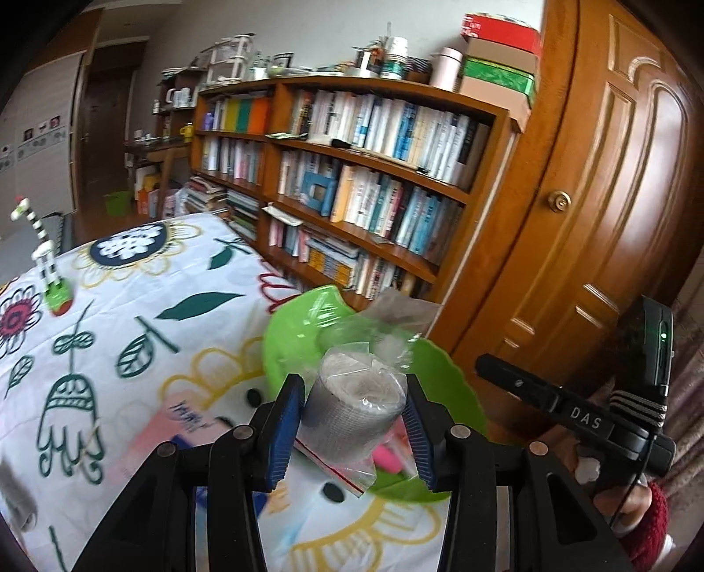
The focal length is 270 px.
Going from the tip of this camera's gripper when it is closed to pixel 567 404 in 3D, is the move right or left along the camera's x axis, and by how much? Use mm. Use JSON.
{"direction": "right", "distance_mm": 118}

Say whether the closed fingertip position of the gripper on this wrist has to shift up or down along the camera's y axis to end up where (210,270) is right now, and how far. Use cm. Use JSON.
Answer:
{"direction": "up", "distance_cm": 9.0}

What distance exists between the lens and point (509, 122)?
474mm

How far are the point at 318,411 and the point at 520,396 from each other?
133 millimetres

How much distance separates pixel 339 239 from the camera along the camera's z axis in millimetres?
968

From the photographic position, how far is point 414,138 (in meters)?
0.670

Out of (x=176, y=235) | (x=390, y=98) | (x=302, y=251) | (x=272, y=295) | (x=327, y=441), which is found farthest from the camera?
(x=302, y=251)

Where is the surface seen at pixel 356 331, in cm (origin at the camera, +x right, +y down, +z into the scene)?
(0.2, 2.1, 26.6)

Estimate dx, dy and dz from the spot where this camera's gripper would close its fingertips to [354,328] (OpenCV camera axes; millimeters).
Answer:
(1, -16, 138)

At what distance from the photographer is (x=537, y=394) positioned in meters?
0.131

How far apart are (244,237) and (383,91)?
0.944 m

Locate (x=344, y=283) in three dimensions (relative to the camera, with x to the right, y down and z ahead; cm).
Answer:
(-3.6, -10.4, 105.4)

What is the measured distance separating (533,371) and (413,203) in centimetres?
77.4

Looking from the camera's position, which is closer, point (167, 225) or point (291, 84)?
point (167, 225)

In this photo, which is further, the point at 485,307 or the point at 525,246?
the point at 485,307

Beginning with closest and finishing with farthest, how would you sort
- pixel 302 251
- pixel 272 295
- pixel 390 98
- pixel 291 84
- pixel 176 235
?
pixel 272 295, pixel 176 235, pixel 390 98, pixel 291 84, pixel 302 251

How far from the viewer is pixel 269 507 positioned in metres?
0.119

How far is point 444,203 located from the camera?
0.712 metres

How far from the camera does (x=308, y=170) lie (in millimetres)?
930

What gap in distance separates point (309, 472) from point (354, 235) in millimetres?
783

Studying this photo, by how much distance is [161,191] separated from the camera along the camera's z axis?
4.115ft

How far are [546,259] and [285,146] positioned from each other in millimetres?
1043

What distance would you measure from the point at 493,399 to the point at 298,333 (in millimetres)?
1102

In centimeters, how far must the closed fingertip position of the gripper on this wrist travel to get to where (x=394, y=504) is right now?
13.6

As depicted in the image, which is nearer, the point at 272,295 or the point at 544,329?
the point at 272,295

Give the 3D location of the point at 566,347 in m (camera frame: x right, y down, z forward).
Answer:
(0.783, 0.139, 0.766)

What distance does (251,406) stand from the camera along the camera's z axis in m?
0.215
